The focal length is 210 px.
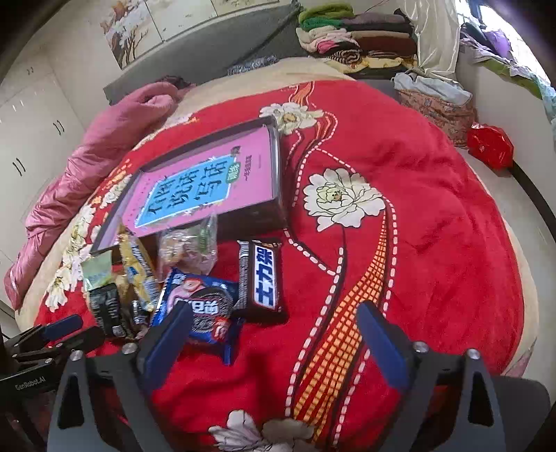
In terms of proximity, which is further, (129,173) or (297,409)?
(129,173)

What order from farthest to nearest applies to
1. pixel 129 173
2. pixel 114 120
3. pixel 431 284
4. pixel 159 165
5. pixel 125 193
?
pixel 114 120
pixel 129 173
pixel 159 165
pixel 125 193
pixel 431 284

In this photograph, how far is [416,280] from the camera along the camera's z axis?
0.14 m

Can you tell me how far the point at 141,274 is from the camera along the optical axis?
17.6 cm

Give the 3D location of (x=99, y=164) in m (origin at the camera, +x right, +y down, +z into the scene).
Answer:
(-0.686, -0.307, 0.578)

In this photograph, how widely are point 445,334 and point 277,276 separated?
0.477 feet

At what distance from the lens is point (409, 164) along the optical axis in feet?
0.71

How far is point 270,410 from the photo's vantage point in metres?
0.12

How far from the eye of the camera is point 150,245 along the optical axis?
0.724 feet

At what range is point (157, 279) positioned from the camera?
0.603 ft

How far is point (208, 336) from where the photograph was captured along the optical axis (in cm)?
13.7

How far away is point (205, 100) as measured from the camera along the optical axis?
777 mm

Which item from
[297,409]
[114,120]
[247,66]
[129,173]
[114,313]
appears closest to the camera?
[297,409]

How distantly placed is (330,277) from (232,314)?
3.15 inches

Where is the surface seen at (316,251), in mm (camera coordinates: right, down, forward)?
(34, 7, 176)

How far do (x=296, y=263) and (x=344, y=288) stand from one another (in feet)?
0.15

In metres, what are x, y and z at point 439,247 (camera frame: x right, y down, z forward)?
(0.142, 0.004, 0.146)

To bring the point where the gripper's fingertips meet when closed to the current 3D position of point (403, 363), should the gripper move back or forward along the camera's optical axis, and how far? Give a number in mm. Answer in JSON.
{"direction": "back", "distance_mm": 71}

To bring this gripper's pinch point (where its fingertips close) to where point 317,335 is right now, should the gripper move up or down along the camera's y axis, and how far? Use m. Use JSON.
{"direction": "down", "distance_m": 0.027}

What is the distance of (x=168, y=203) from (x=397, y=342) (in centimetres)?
31.7

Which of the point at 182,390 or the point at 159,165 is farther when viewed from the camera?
the point at 159,165

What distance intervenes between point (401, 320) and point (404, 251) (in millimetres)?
56

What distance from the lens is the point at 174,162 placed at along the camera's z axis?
0.37m

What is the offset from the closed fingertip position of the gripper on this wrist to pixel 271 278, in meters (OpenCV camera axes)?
(-0.004, -0.010, 0.032)

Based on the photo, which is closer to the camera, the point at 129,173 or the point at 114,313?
the point at 114,313

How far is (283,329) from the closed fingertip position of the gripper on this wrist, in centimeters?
3.3

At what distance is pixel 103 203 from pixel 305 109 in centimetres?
47.9
